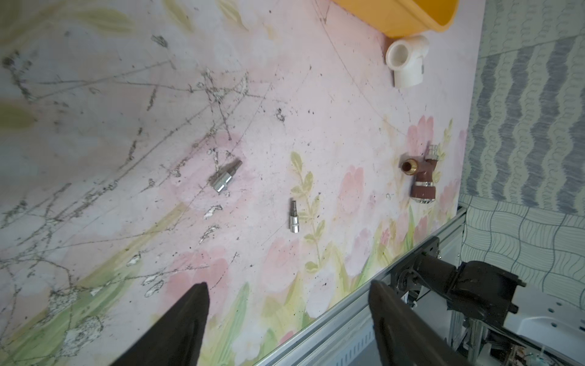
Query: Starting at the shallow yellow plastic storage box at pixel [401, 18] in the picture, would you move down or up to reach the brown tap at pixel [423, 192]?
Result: down
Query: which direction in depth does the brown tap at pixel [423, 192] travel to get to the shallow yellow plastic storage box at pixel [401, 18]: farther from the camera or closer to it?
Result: closer
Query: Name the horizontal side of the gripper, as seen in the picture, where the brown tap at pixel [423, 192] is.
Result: right
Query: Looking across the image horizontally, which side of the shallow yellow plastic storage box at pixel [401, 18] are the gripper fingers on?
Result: left
